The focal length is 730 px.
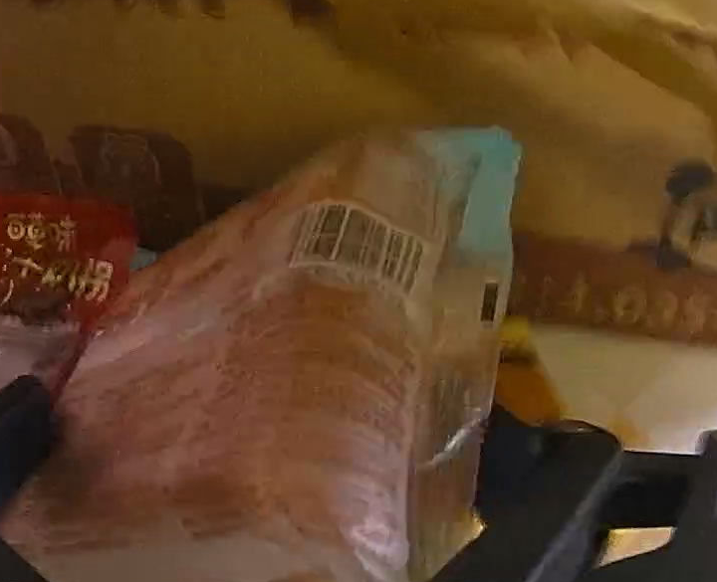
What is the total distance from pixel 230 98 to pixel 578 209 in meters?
0.09

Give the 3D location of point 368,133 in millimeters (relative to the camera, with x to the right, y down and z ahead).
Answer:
(3, -35, 165)

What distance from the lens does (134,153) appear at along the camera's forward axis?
191mm

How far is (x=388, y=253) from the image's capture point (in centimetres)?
12.9

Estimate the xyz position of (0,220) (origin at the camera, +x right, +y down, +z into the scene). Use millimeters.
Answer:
(-109, -20, 208)

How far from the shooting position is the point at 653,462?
0.295 feet

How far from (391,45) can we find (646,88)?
5.6 centimetres

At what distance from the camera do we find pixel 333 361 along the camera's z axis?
11.5 centimetres

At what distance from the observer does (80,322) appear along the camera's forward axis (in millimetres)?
196

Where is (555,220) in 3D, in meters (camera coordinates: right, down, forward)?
(0.049, -0.017, 0.181)

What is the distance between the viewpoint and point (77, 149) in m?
0.19

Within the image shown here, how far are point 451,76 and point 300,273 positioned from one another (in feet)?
0.20

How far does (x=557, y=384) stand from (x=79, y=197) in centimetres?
14.7

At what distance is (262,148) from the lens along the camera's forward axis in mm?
181

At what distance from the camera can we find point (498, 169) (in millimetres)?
159

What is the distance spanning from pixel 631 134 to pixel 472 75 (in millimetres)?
39

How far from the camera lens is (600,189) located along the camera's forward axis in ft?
0.56
